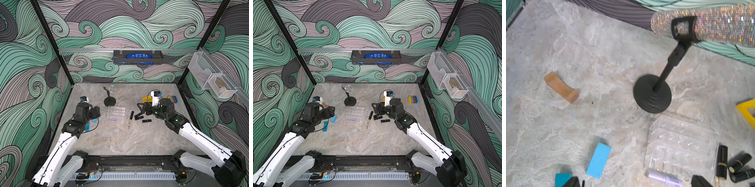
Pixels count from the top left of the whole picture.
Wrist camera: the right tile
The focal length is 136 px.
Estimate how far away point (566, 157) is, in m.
0.27
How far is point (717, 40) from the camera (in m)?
0.18
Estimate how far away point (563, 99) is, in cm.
31.7
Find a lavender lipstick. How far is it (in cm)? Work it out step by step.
Pixel: (665, 178)
Edges: (646, 172), (682, 184)
Apparent span = sqrt((682 - 646)**2 + (184 - 172)**2) = 38 px
True span ~ 8.4 cm
Distance from the camera = focal length * true span / apparent span = 136 * 8.4 / 38 = 30.1 cm
